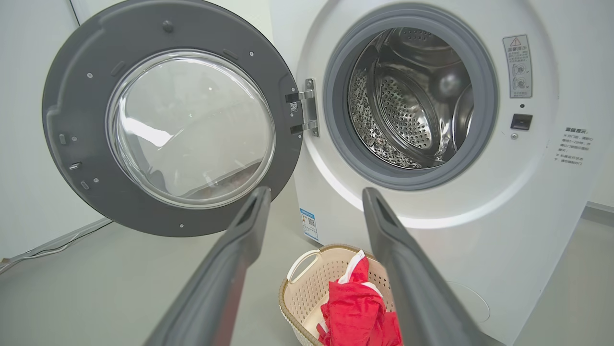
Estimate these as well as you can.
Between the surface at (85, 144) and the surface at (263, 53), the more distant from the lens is the surface at (263, 53).
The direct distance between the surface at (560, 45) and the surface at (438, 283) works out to 0.35 meters.
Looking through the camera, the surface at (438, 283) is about 0.06 meters away.
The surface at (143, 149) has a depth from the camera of 0.38 meters.
